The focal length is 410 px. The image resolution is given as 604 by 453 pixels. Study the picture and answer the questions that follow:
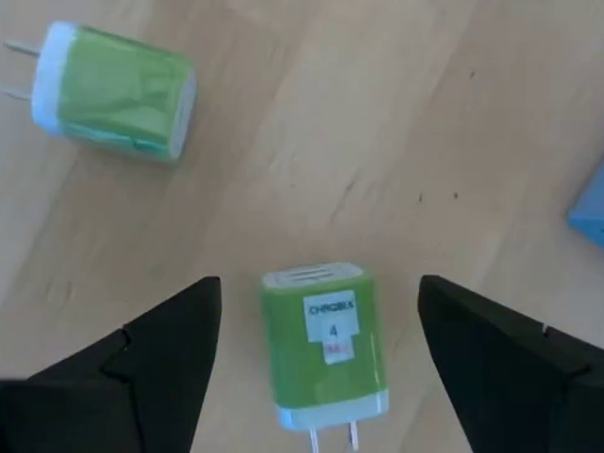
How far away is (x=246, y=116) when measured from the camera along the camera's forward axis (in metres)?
0.136

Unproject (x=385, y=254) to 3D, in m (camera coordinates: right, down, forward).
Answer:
(0.029, 0.010, 0.145)

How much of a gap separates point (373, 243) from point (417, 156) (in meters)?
0.034

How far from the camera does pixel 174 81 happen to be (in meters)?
0.113

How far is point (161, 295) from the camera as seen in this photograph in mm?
136

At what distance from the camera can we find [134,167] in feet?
0.434

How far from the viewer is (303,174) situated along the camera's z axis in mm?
140

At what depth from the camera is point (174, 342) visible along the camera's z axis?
0.239ft

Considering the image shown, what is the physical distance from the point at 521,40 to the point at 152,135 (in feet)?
0.433

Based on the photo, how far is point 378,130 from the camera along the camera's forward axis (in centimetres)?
14.2

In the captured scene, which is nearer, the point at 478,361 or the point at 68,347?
the point at 478,361

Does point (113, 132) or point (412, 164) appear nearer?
point (113, 132)

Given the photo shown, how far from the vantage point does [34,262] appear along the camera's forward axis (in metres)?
0.129

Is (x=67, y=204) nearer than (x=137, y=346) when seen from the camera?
No

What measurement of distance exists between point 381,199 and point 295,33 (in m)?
0.064

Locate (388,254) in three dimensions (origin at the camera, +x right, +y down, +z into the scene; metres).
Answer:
(0.030, 0.010, 0.145)
